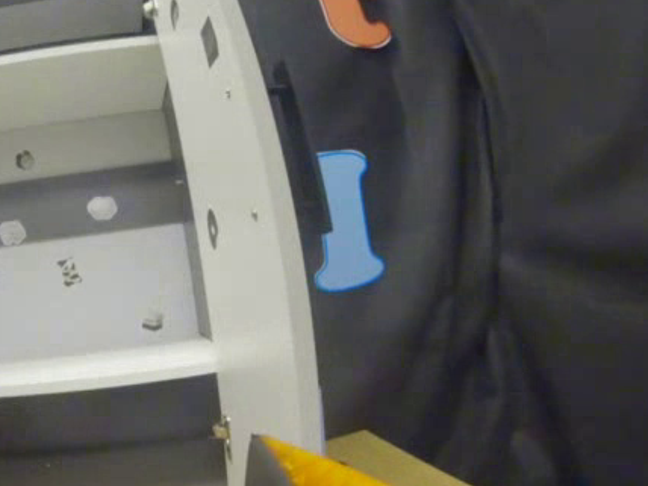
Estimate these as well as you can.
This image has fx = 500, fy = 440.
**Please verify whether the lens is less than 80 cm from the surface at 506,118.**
no

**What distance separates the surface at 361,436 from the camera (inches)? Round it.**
Depth: 39 in.

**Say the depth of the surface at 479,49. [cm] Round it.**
Roughly 109 cm from the viewpoint.

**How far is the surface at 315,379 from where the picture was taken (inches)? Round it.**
About 11 in from the camera.

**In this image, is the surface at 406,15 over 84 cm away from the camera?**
yes

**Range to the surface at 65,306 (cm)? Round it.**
Somewhere near 71 cm.

